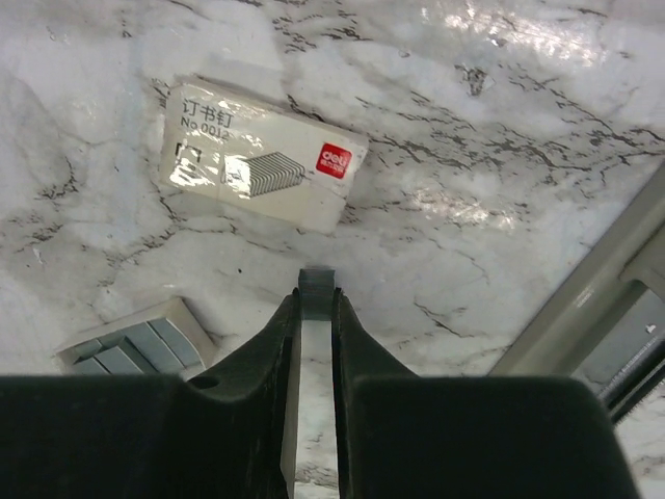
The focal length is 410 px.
Measured from the camera, is point (458, 368) farther than point (610, 155)? Reply YES or NO. YES
Which has the larger depth value, point (125, 88) or point (271, 435)? point (125, 88)
Estimate the camera's range to point (280, 130). approx. 109 millimeters
how far away is point (481, 357) from the camera in this shot approx. 165 millimeters
I'm wondering how far point (458, 368) is from point (481, 357). approx. 11 millimeters
